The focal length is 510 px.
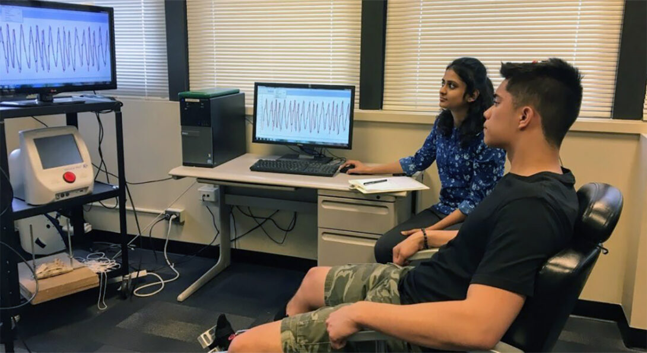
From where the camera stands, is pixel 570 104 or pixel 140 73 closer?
pixel 570 104

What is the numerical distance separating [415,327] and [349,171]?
1.45 meters

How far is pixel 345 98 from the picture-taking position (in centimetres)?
268

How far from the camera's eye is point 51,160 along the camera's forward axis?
7.99 ft

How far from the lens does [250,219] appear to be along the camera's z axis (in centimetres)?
320

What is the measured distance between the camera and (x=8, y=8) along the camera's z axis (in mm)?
2203

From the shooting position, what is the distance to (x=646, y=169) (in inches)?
88.1

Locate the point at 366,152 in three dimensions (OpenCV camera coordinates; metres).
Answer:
(0.24, -0.13, 2.88)

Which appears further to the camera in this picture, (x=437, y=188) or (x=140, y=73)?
(x=140, y=73)

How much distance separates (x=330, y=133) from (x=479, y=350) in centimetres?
172

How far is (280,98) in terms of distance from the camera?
110 inches

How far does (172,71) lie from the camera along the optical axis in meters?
3.17

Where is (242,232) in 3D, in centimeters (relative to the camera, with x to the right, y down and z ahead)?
(-52, 36, 324)

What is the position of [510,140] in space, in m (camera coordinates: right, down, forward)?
(0.49, -0.09, 1.32)

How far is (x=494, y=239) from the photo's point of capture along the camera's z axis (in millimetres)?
1200

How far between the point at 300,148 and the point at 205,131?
21.4 inches

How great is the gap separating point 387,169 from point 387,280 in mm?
1059

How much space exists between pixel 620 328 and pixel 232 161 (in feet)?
7.10

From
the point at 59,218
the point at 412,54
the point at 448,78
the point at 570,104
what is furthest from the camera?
the point at 59,218

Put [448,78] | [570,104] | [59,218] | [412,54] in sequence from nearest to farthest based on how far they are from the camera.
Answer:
1. [570,104]
2. [448,78]
3. [412,54]
4. [59,218]

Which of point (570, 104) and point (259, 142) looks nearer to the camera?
point (570, 104)

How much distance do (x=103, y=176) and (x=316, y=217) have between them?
156 centimetres

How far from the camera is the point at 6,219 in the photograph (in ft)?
7.22
